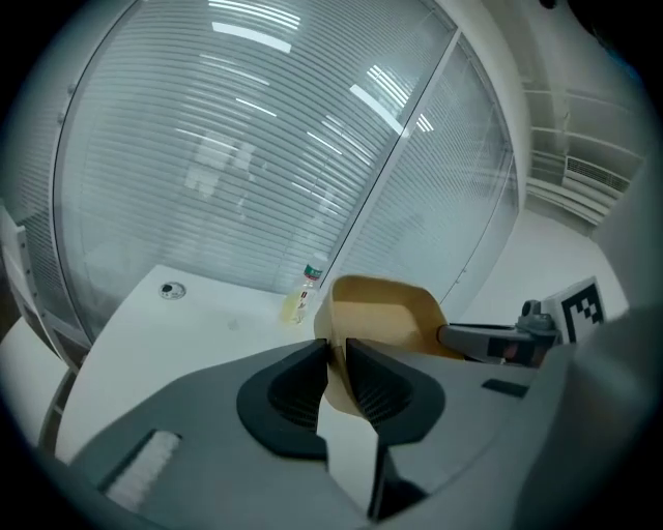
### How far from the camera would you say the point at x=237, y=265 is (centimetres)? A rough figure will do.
Roughly 41 centimetres.

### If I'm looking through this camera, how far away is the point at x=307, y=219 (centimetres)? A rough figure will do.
Roughly 44 centimetres.

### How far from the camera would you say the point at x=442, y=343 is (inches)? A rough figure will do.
Roughly 6 inches.

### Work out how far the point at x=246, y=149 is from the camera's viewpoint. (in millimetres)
Roughly 295 millimetres.

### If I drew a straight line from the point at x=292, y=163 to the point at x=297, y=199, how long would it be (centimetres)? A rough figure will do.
Roughly 10 centimetres.

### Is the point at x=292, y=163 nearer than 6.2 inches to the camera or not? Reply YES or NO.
NO.

